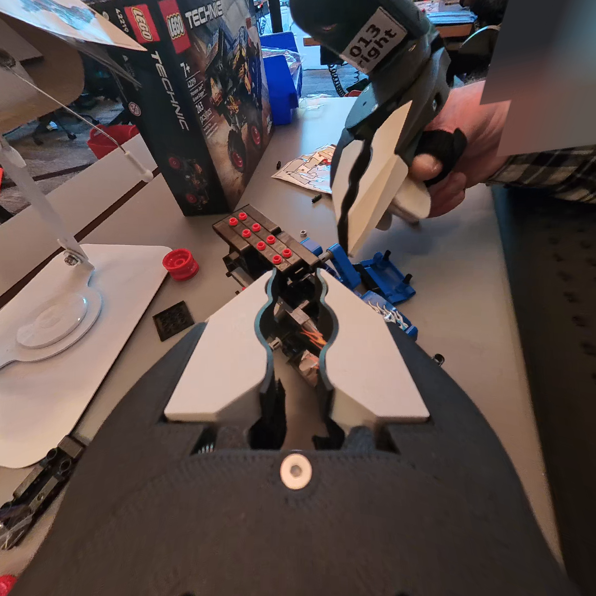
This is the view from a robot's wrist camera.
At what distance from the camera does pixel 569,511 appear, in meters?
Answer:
~0.129 meters
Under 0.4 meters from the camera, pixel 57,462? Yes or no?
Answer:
yes
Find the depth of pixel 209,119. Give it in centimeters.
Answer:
~27.0 centimeters
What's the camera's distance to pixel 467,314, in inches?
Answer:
~8.3 inches
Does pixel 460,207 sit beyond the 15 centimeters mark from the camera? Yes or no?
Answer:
yes
